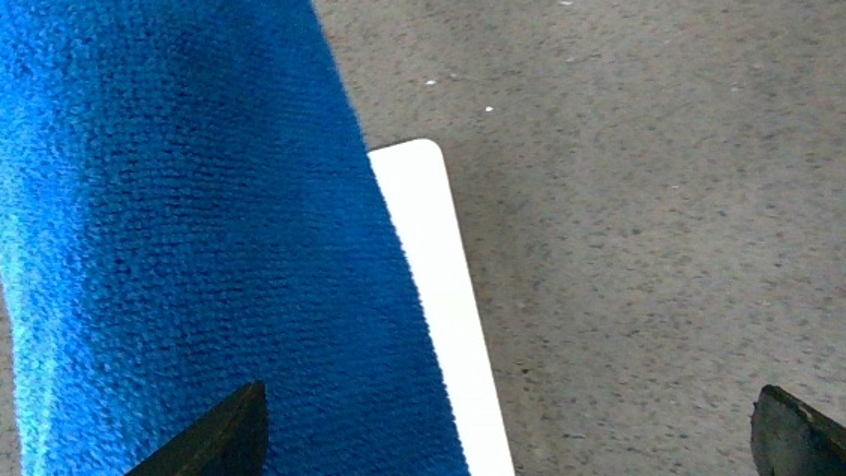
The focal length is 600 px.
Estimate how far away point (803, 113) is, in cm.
28.1
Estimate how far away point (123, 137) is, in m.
0.120
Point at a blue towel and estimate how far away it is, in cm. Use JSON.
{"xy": [197, 244], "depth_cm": 12.0}
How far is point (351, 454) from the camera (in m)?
0.123
